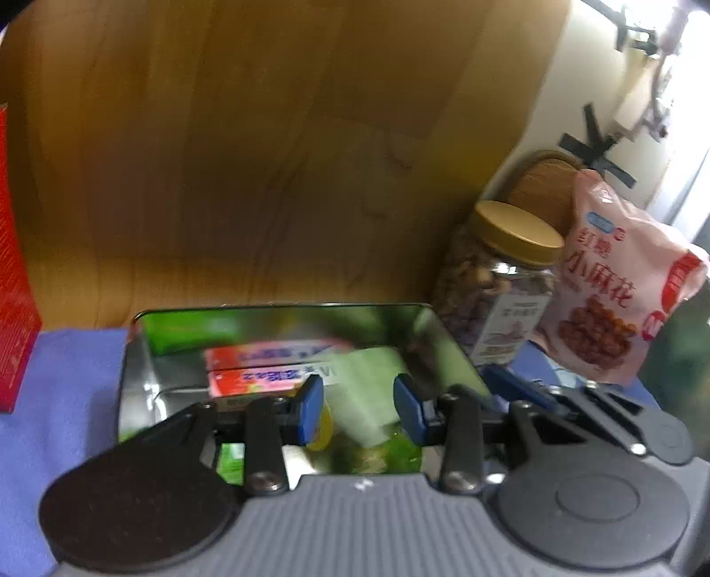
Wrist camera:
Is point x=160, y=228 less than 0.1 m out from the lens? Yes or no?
no
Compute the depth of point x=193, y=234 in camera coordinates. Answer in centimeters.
23.4 cm
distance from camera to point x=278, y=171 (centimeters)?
22.2 cm
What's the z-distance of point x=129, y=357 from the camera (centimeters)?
13.2 cm
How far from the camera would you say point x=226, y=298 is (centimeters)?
28.7 cm
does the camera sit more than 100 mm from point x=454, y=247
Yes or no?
yes
